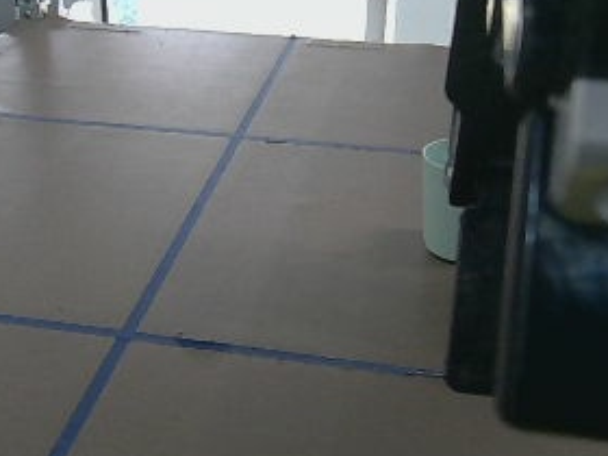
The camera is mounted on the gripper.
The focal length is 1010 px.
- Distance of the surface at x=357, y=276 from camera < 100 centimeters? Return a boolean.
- True
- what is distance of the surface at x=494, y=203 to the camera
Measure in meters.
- Approximately 0.214 meters.
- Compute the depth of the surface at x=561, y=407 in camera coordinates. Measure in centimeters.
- Approximately 11.8 centimeters.
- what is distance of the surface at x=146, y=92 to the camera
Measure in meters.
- Approximately 1.169 meters.
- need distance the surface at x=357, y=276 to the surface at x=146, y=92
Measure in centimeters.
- Approximately 47.2 centimeters.
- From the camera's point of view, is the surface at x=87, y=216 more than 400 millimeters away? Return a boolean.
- True
